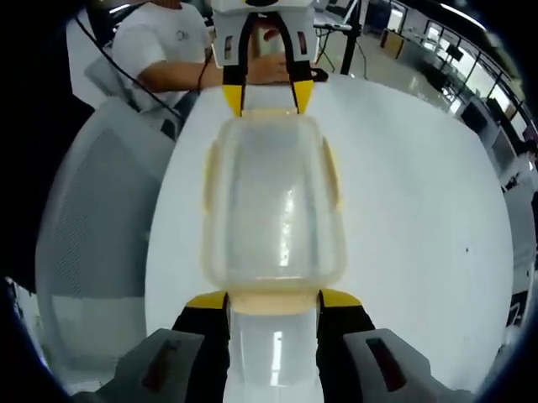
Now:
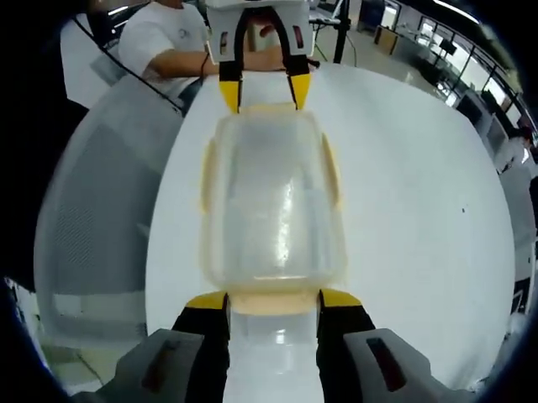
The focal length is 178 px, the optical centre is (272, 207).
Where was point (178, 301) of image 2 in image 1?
hidden
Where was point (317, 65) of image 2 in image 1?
[324, 78]
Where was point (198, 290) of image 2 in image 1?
hidden
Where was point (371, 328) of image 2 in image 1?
on the gripper
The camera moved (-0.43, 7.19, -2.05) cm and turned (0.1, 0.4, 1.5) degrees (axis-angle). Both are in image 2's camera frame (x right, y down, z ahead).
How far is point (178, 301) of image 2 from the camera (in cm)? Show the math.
Same point in image 1: hidden, so can't triangulate
Estimated depth ≈ 18.5 cm
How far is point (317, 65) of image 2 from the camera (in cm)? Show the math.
Same point in image 1: (324, 78)
Lens distortion: too large to triangulate
Estimated depth ≈ 36.0 cm
